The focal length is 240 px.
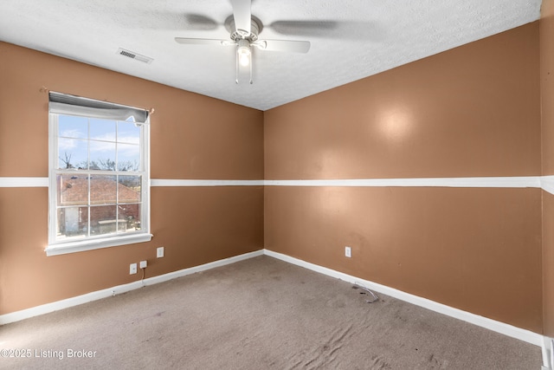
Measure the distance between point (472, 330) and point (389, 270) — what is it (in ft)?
2.73

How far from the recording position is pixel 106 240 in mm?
2686

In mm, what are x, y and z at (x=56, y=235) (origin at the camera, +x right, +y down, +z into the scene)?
(-2258, 515, 2473)

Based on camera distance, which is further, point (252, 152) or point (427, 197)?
point (252, 152)

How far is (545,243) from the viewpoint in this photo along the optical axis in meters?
1.76

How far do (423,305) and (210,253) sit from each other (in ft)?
8.94

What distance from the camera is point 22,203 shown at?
2.27 meters

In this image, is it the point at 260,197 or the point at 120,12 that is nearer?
the point at 120,12

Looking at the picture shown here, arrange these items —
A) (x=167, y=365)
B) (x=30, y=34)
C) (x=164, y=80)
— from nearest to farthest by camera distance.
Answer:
(x=167, y=365)
(x=30, y=34)
(x=164, y=80)

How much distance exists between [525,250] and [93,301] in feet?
13.4

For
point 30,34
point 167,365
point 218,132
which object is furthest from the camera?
point 218,132

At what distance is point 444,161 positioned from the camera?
92.7 inches

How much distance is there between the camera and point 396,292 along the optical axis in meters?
2.67

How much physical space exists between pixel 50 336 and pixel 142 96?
254cm

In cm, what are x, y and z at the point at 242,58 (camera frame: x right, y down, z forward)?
(-29, -106, 203)

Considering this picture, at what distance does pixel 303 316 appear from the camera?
2326mm

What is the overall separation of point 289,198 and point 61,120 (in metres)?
2.95

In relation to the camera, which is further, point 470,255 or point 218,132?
point 218,132

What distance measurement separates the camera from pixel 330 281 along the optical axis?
10.3 ft

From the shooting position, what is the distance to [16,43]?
7.25ft

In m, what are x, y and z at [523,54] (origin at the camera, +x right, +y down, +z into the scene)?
(1.99, -1.06, 1.95)

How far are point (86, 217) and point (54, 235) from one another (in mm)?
300

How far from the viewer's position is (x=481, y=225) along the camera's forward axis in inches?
84.5
